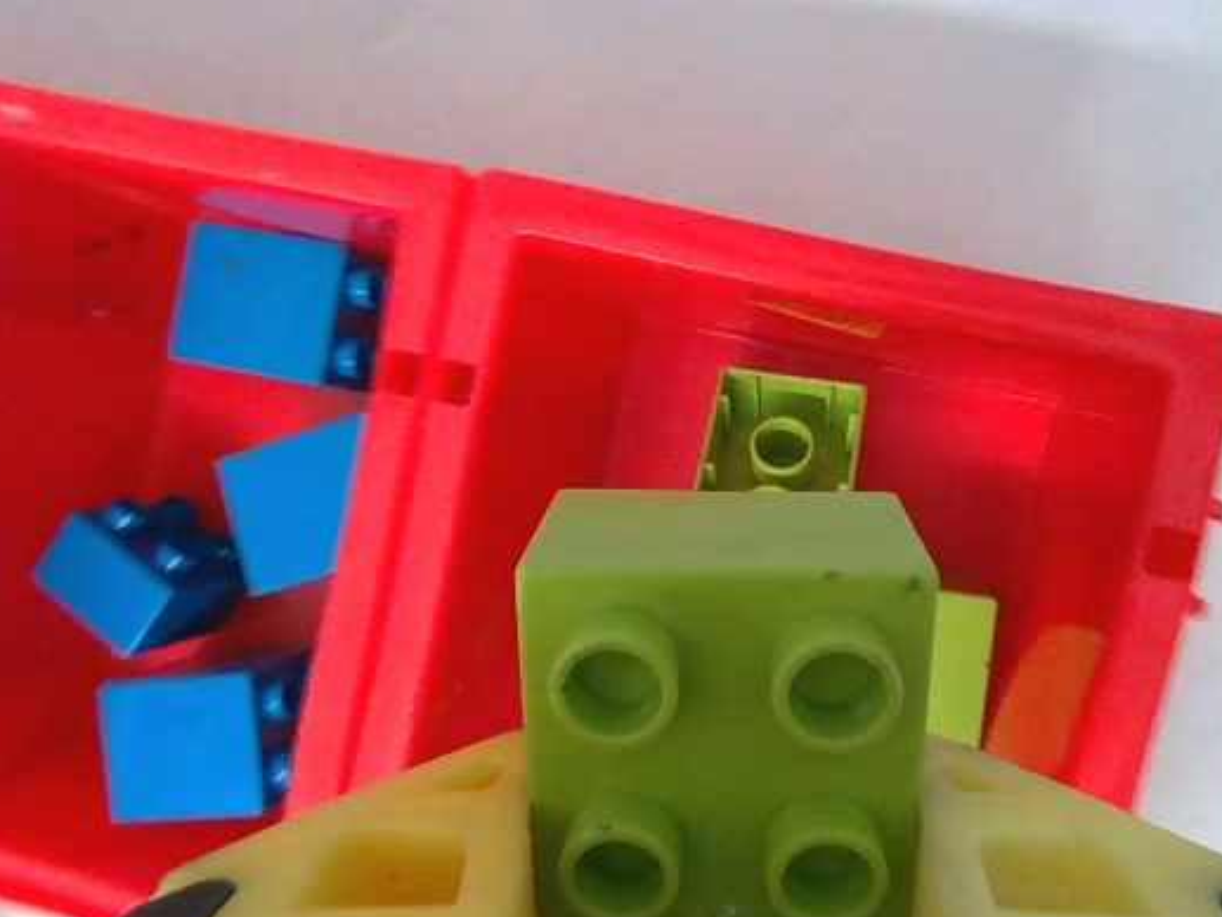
Query: Answer false or true: the light green plastic brick at x=729, y=646 is to the left of the small blue brick at x=282, y=485.
Result: false
Query: To slide the light green plastic brick at x=729, y=646 horizontally in the image until it touches the small blue brick at x=282, y=485, which way does the light green plastic brick at x=729, y=646 move, right or left?
Result: left
Query: Which direction should the light green plastic brick at x=729, y=646 be pushed, toward the camera or away from the camera, so it ends up the same distance from the lens as the blue lego at x=145, y=580?
Result: away from the camera
Query: Suppose the blue lego at x=145, y=580 gets bumped leftward in the photo. Does that move it toward the centre?
Result: no
Query: If a hand at the photo's centre reaches for the blue lego at x=145, y=580, does it go right or left?
Result: left
